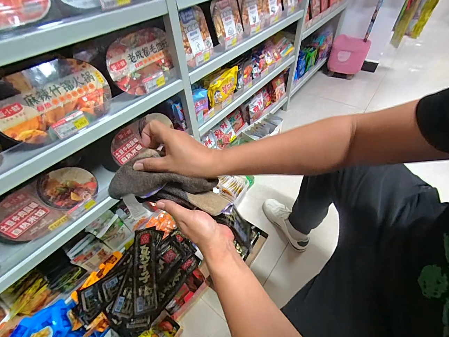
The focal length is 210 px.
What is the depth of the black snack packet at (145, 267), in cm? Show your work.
Edge pixels: (144, 229), (145, 315)
Physical span: about 28.7 cm
Apparent span = sqrt((145 - 144)^2 + (315 - 229)^2) = 86 px
Distance from the camera = focal length * physical span / apparent span = 210 * 28.7 / 86 = 70.1 cm
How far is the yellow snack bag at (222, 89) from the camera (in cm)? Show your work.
Edge pixels: (238, 69), (209, 100)
Physical span: about 17.8 cm
Apparent span = sqrt((238 - 209)^2 + (100 - 69)^2) = 42 px
Distance from the camera = focal length * physical span / apparent span = 210 * 17.8 / 42 = 89.0 cm
